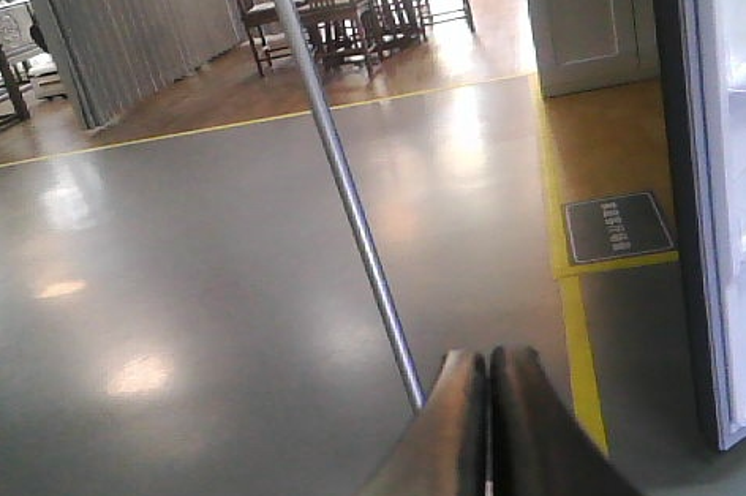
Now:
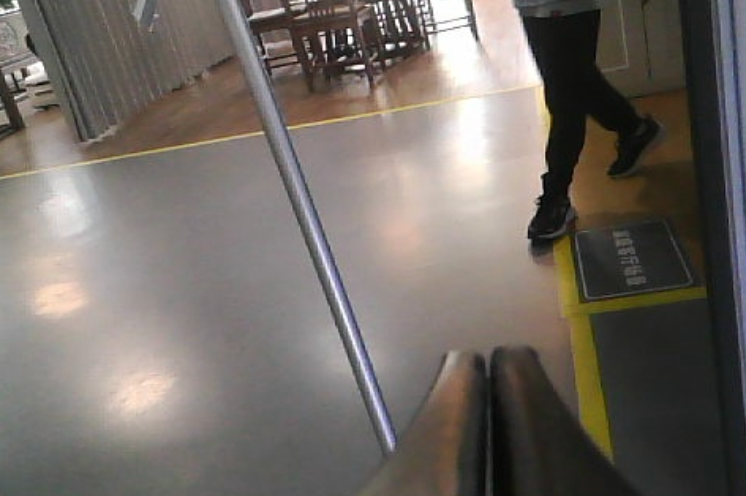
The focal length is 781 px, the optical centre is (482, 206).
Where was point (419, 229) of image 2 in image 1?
[419, 205]
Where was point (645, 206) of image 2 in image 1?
[631, 180]
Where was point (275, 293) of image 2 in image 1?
[285, 262]
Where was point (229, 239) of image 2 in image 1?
[238, 216]
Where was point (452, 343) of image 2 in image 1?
[449, 307]
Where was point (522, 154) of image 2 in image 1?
[516, 136]
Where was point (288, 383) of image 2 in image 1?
[300, 338]
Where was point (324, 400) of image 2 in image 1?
[335, 352]
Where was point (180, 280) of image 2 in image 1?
[194, 253]
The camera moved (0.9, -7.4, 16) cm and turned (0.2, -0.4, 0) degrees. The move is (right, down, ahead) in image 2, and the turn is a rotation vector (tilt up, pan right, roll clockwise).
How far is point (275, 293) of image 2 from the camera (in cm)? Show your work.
Same point in image 1: (285, 262)
Lens distortion: small
With the camera's turn undone = (285, 262) rotated by (-0.2, 0.4, 0) degrees = (291, 265)
Shift in y = 265 − 293 = -28 px
Pixels from centre = 265 − 206 = 59 px
Depth = (focal length × move down − pixels from centre × move ahead) / shift = (781 × (-7.4) − 59 × 16) / (-28) = (-5779.4 − 944) / (-28) = -6723.4 / (-28) = 240.1 cm
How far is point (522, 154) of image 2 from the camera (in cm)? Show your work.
Same point in image 1: (516, 136)
Lens distortion: small
With the camera's turn undone = (516, 136) rotated by (-0.2, 0.4, 0) degrees = (521, 139)
Shift in y = 139 − 154 = -15 px
Pixels from centre = 139 − 206 = -67 px
Depth = (focal length × move down − pixels from centre × move ahead) / shift = (781 × (-7.4) − (-67) × 16) / (-15) = (-5779.4 − (-1072)) / (-15) = -4707.4 / (-15) = 313.8 cm
